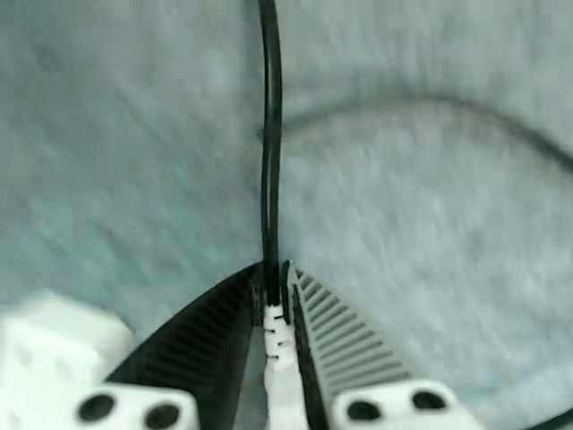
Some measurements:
In this image, the depth of point [431, 253] is roughly 12.7 cm.
Looking through the camera, point [454, 195] is about 12.4 cm away.
The estimated depth of point [523, 312] from the camera is 12.5 cm.
The actual distance between point [431, 253] and point [454, 195] is close to 1.9 cm.
Seen from the camera, point [543, 209] lies at a depth of 12.1 cm.
